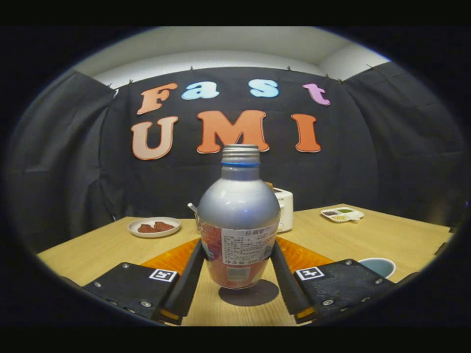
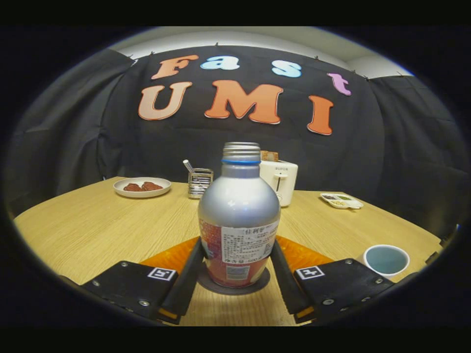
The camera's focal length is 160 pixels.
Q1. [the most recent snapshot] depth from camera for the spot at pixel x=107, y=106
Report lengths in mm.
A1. Roughly 683 millimetres.

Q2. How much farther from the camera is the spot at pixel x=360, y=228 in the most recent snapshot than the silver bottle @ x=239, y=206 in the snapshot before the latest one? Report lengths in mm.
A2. 223 millimetres.

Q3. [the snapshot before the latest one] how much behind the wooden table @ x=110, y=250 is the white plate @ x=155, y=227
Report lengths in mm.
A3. Roughly 195 millimetres.

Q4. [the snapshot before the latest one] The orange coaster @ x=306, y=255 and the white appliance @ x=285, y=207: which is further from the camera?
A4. The white appliance.

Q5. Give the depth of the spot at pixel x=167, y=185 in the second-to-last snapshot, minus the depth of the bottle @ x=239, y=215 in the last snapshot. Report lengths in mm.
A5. 713 millimetres.

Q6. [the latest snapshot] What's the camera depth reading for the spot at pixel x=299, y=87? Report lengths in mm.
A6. Roughly 676 millimetres.

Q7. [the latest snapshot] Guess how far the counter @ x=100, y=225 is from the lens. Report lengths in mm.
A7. Roughly 244 millimetres.

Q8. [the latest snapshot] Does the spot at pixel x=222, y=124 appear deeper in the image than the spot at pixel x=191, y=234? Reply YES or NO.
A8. YES.

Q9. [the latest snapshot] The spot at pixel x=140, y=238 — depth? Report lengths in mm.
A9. Roughly 244 millimetres.

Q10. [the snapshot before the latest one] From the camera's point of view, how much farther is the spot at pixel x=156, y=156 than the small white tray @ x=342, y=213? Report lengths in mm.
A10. Roughly 304 millimetres.

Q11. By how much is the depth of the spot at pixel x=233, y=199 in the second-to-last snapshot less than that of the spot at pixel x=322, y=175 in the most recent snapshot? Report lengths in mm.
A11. 633 millimetres.

